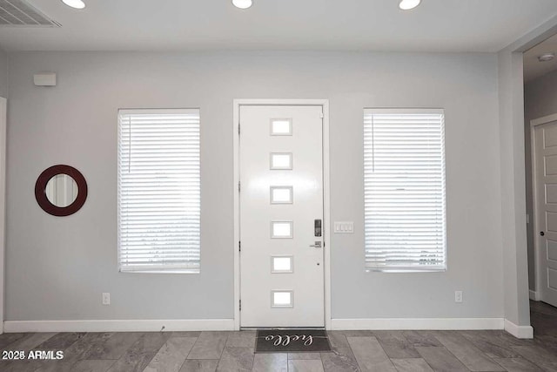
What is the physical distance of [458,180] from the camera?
3.47 metres

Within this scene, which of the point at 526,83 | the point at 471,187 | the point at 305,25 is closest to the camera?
the point at 305,25

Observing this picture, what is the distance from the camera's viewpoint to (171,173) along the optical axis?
3.46 meters

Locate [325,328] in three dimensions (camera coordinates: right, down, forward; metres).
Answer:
(0.46, 1.39, 3.40)

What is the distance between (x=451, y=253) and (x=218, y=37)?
10.00 ft

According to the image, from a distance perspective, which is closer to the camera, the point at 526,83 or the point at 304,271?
the point at 304,271

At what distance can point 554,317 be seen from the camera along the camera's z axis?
148 inches

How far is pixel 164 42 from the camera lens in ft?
10.7

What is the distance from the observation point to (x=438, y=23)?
114 inches

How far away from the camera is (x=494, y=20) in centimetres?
286

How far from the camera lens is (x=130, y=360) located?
2.82 meters

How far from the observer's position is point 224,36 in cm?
314

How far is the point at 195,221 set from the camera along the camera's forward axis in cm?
345

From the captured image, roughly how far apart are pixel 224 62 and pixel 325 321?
9.01 ft

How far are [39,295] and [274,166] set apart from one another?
8.65 feet

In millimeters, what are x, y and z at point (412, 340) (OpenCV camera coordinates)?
(1219, 1406, 3172)

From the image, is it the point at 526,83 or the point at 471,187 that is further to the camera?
the point at 526,83

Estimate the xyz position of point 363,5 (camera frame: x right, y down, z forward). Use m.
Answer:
(0.64, -1.37, 2.64)

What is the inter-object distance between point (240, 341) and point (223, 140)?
1.89m

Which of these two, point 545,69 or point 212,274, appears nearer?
point 212,274

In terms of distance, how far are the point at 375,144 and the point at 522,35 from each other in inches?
61.9

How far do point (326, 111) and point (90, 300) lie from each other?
2987mm

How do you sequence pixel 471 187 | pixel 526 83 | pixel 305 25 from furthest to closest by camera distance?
pixel 526 83 → pixel 471 187 → pixel 305 25
